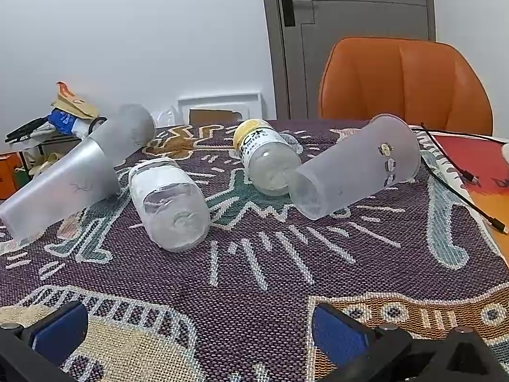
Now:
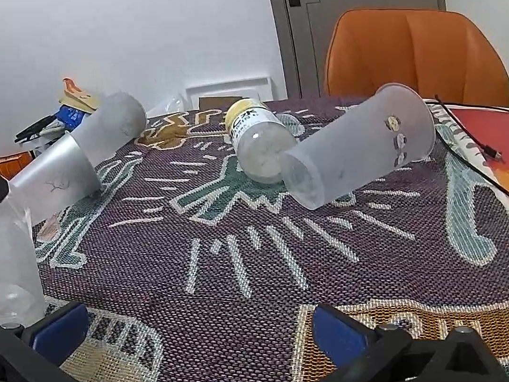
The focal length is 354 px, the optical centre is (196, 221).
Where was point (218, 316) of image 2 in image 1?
[240, 304]
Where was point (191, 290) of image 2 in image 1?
[214, 283]
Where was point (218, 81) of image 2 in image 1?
[210, 94]
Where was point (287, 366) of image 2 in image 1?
[302, 343]
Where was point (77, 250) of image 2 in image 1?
[101, 247]
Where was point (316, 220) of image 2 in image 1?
[317, 229]
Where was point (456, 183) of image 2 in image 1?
[436, 202]
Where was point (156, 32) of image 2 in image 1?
[152, 43]
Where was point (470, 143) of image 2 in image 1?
[450, 168]
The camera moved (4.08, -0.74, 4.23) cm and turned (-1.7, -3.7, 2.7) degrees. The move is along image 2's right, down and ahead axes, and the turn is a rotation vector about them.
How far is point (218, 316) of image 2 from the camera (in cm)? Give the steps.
Match in image 1: (240, 304)
Lens distortion: small
With the camera's turn undone = (240, 304) rotated by (1.7, 3.7, -2.7) degrees = (267, 291)
Shift in x = 267 - 218 = 49 px
Pixels from centre = 267 - 196 = 71 px
Depth = (focal length × move right - pixels from centre × move ahead) / shift = (354 × 4.08 - 71 × 4.23) / 49 = (1444.32 - 300.33) / 49 = 1143.99 / 49 = 23.3 cm
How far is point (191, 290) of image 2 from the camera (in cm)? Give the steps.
Match in image 1: (214, 283)
Lens distortion: small
With the camera's turn undone = (214, 283) rotated by (1.7, 3.7, -2.7) degrees = (240, 271)
Shift in x = 240 - 191 = 49 px
Pixels from centre = 240 - 196 = 44 px
Depth = (focal length × move right - pixels from centre × move ahead) / shift = (354 × 4.08 - 44 × 4.23) / 49 = (1444.32 - 186.12) / 49 = 1258.2 / 49 = 25.7 cm
